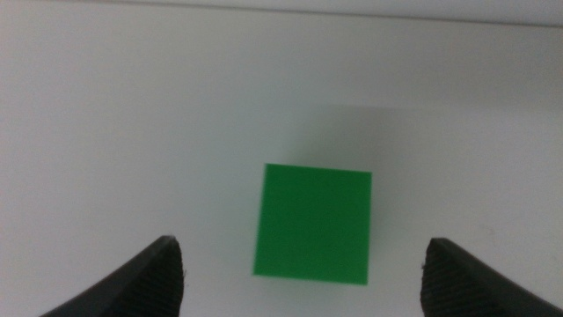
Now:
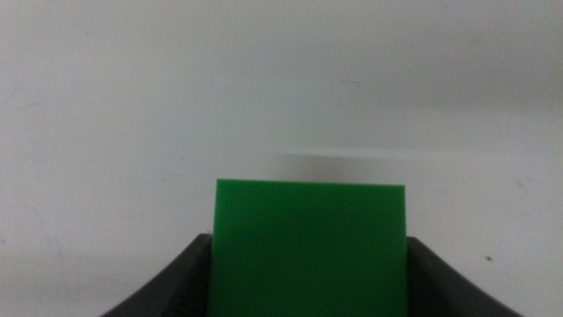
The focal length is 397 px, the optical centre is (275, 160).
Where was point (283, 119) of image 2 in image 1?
out of view
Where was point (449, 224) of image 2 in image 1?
out of view
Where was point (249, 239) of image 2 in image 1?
moved
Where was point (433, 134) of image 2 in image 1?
out of view
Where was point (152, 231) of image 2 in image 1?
out of view
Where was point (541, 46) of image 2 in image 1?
out of view
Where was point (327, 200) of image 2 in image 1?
moved
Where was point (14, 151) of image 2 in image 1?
out of view
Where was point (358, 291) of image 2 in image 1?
moved
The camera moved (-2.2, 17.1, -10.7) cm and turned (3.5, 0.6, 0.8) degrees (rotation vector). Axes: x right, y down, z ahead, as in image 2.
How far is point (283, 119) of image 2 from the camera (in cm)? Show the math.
Match in image 1: out of view, so can't triangulate
Estimated depth ≈ 29.5 cm
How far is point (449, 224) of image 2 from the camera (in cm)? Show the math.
Match in image 1: out of view, so can't triangulate
Estimated depth ≈ 27.1 cm
